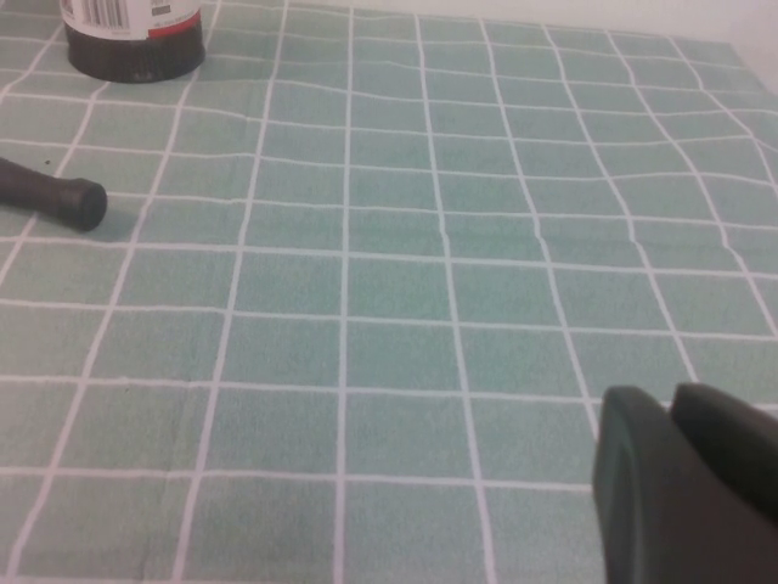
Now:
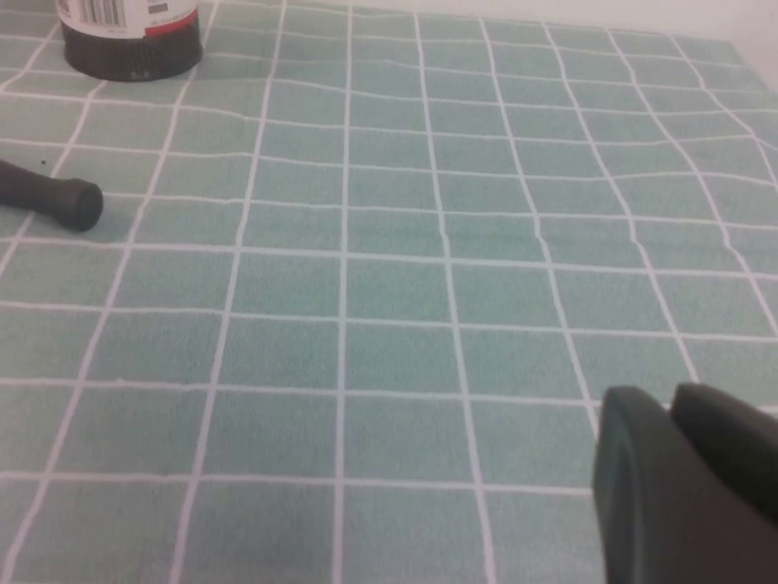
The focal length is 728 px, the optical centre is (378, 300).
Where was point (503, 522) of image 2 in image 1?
[503, 518]
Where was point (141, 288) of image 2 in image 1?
[144, 287]
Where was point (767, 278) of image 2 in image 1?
[765, 277]
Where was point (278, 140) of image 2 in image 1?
[280, 141]
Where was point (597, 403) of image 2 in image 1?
[596, 401]
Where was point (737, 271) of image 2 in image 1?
[735, 271]
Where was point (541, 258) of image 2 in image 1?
[540, 258]
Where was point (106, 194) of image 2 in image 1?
[110, 193]
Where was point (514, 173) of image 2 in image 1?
[514, 173]
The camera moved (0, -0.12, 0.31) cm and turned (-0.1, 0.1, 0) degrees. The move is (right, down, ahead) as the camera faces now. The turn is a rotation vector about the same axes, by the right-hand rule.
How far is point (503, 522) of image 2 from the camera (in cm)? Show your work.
In image 1: (503, 518)
Lens distortion: small
Corrected for the turn = (503, 518) rotated by (0.1, -0.1, 0) degrees = (502, 517)
Shift in y = 517 − 522 = -5 px, too small to triangulate
Depth by eye ≈ 25.5 cm
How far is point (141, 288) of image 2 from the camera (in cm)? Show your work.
In image 1: (144, 287)
Lens distortion: small
Corrected for the turn = (144, 287) rotated by (0.1, -0.1, 0) degrees = (143, 286)
Shift in x = 143 − 141 = 2 px, too small to triangulate
Depth by eye ≈ 32.2 cm
